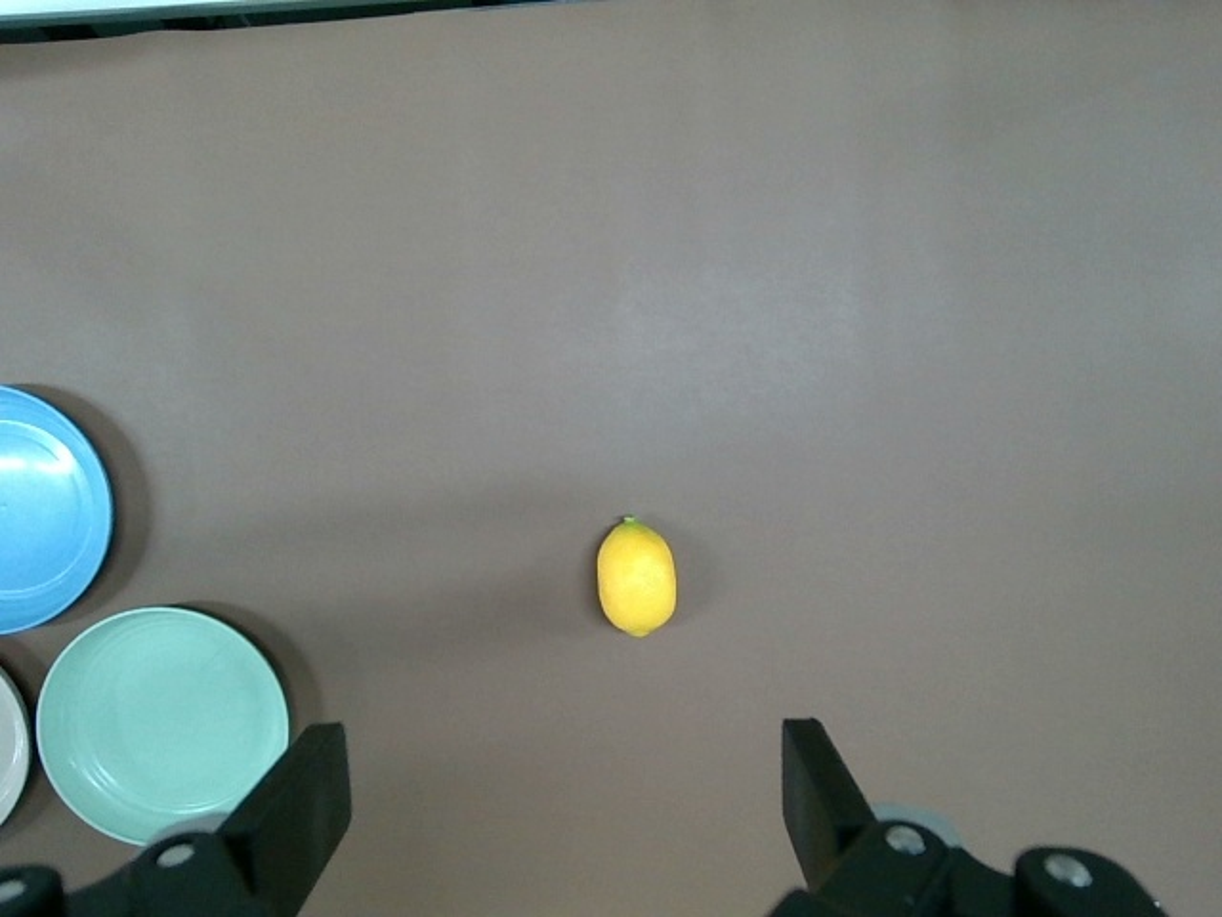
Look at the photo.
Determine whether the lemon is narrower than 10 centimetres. Yes
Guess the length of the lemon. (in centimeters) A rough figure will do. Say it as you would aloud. Nine centimetres
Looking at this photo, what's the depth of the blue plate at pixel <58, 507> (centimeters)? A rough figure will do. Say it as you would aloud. Fifty-eight centimetres
